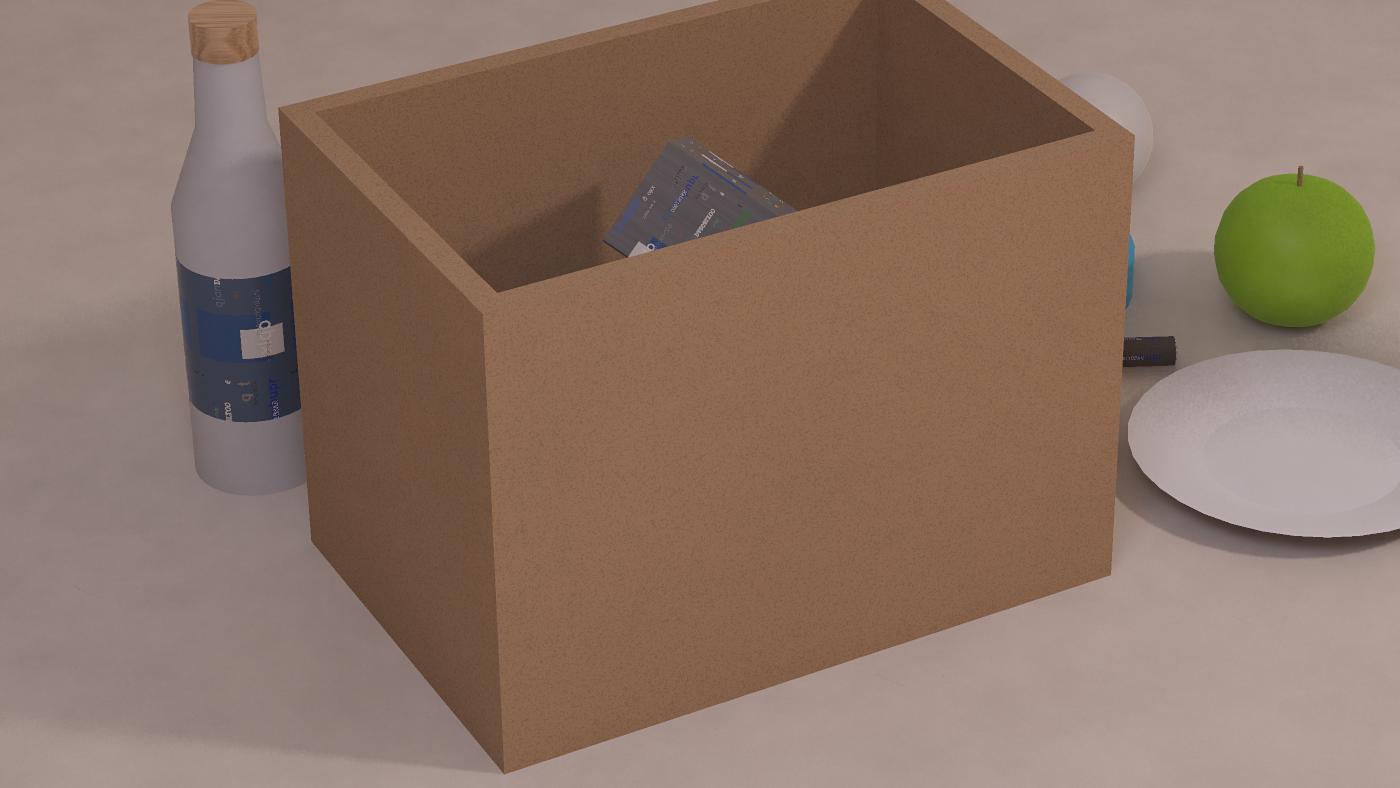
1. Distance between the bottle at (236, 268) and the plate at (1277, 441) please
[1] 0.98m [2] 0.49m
[2]
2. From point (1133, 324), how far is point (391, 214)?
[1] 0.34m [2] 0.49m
[2]
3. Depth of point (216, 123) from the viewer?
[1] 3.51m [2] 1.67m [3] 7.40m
[2]
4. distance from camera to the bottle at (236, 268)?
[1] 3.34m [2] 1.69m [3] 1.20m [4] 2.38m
[2]
